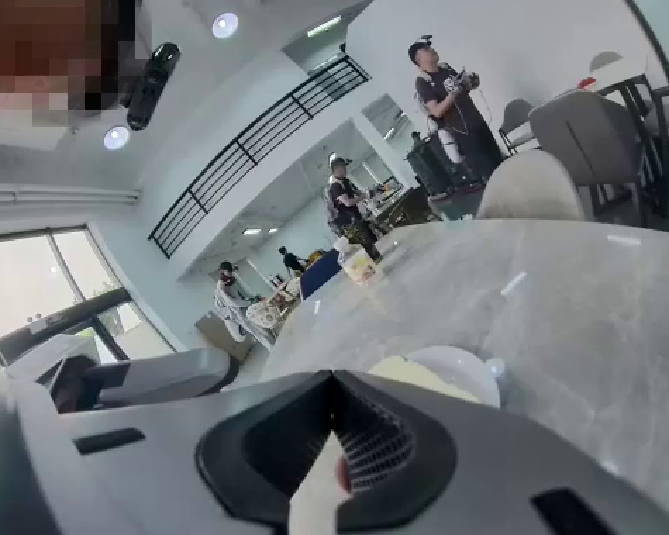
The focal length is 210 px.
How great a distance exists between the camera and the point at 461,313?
0.847 ft

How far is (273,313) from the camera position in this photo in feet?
8.118

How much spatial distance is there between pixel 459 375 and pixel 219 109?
5.387 m

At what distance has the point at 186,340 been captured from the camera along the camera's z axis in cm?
353.4

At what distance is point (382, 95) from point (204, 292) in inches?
233.09

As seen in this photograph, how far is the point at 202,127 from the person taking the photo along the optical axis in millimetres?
3571

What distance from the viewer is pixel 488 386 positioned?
0.467 feet

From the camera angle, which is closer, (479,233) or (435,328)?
(435,328)

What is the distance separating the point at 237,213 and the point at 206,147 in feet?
5.298

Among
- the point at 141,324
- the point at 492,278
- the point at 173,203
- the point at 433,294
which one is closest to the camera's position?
the point at 492,278

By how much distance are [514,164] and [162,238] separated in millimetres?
5835

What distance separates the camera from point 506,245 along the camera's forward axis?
0.964 feet

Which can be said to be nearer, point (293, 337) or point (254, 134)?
point (293, 337)

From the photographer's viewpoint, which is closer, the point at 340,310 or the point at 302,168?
the point at 340,310

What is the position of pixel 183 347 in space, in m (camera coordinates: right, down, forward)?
(-2.885, 1.518, 3.403)

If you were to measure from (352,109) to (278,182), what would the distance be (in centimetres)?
210.0

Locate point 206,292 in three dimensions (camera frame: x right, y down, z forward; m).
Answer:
(-3.158, 0.599, 4.735)

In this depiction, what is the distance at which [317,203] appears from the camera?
216.67 inches

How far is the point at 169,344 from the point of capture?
3417mm

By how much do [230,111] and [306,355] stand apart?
506.6cm

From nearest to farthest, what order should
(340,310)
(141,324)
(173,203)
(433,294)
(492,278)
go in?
1. (492,278)
2. (433,294)
3. (340,310)
4. (141,324)
5. (173,203)

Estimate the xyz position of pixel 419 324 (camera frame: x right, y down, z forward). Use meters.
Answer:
(0.127, 0.085, 0.302)

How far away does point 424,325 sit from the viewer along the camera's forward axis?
291 millimetres
